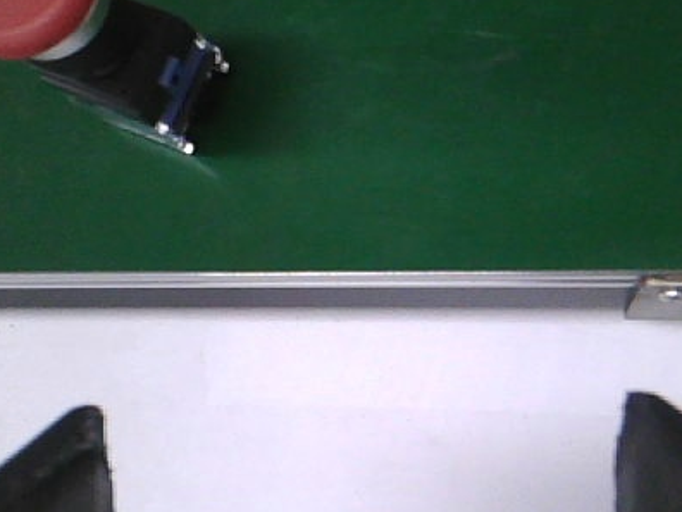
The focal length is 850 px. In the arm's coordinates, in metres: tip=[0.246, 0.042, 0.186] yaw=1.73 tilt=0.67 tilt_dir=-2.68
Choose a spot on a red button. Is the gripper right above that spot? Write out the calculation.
Red button: at (57, 4)
Going straight down, the gripper lands at: (504, 467)
Error right in the picture ≈ -0.069 m
Error up in the picture ≈ 0.092 m
Picture right, in the arm's axes = (cos(yaw), sin(yaw)) = (cos(1.73), sin(1.73)) = (-0.159, 0.987)
Picture up, in the arm's axes = (-sin(yaw), cos(yaw)) = (-0.987, -0.159)
Move = error right × picture right + error up × picture up = -0.069 × (-0.159, 0.987) + 0.092 × (-0.987, -0.159) = (-0.080, -0.083) m
Target = tip + move = (0.246, 0.042) + (-0.080, -0.083) = (0.166, -0.041) m
Length of the move = √((-0.080)² + (-0.083)²) = 0.115 m
Lined up (within 0.02 m)? 0.115 ≥ 0.02, so no
